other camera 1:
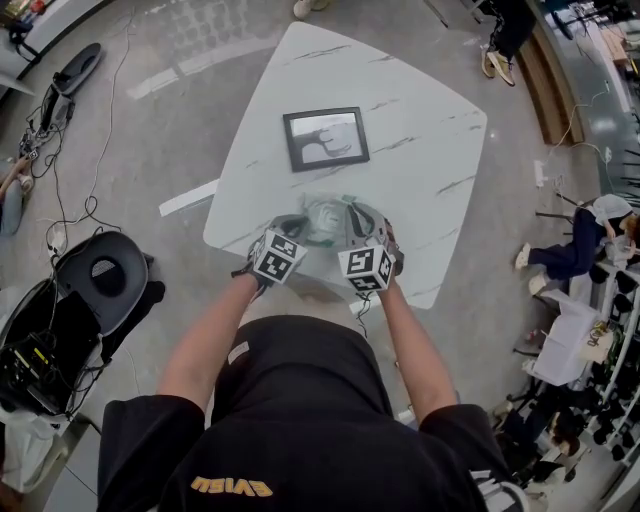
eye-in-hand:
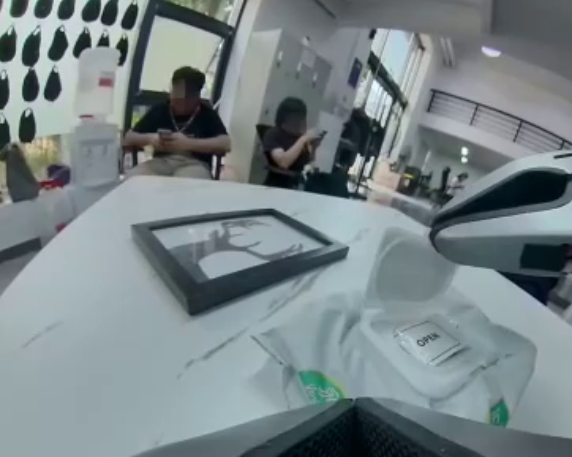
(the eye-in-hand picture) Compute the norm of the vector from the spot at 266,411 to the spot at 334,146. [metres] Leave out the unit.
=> 3.60
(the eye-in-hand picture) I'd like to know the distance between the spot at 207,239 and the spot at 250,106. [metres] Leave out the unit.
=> 2.42
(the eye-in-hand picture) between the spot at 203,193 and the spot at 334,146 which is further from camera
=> spot at 334,146
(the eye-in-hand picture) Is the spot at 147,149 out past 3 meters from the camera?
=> no
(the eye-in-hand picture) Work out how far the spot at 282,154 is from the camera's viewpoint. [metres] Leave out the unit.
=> 1.93
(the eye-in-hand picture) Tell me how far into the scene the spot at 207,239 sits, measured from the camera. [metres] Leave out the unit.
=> 0.27
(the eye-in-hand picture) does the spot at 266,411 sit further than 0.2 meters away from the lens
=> no
